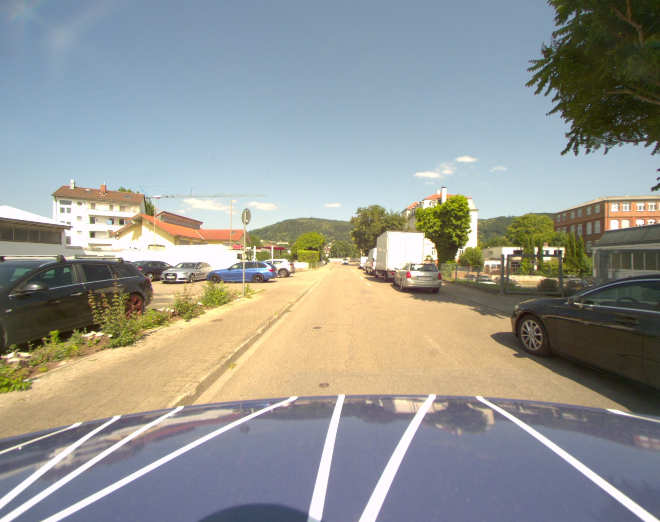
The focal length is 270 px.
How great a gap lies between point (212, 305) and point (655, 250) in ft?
127

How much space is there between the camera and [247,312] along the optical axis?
8.05 meters

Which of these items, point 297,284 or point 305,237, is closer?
point 297,284

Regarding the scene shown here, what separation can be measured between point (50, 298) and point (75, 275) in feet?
2.17

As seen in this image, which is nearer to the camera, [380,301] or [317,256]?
[380,301]

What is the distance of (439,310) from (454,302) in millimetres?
2330

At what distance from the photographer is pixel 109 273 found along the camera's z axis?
244 inches

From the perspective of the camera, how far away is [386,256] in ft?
54.4

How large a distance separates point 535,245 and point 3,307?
86.9m

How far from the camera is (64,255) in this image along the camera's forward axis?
61.0 ft

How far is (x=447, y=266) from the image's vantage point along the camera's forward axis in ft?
59.9

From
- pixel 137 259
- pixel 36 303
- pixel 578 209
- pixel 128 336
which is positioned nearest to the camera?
pixel 36 303

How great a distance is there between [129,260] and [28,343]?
22267mm

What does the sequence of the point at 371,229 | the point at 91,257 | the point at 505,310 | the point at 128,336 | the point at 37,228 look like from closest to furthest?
the point at 128,336 → the point at 505,310 → the point at 37,228 → the point at 91,257 → the point at 371,229

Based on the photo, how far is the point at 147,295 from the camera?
7071 millimetres

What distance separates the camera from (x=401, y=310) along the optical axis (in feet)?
31.4

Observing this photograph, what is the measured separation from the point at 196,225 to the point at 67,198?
23.4 meters

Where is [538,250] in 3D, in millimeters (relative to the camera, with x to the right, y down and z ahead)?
(52622, -2625, 65180)

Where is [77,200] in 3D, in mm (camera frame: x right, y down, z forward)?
(-47764, -11525, 53507)

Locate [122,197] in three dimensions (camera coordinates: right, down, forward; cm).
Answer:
(-4272, -1301, 5771)

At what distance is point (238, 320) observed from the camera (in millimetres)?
7053

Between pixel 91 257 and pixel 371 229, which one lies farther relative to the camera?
pixel 371 229

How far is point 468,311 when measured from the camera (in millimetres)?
9765
